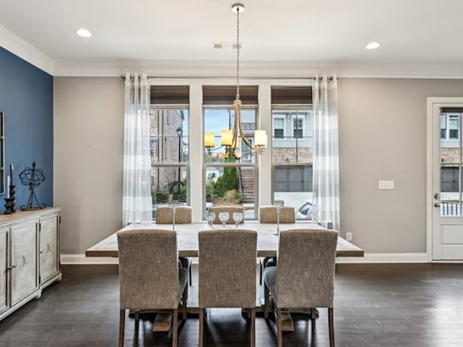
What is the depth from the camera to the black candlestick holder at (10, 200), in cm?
312.5
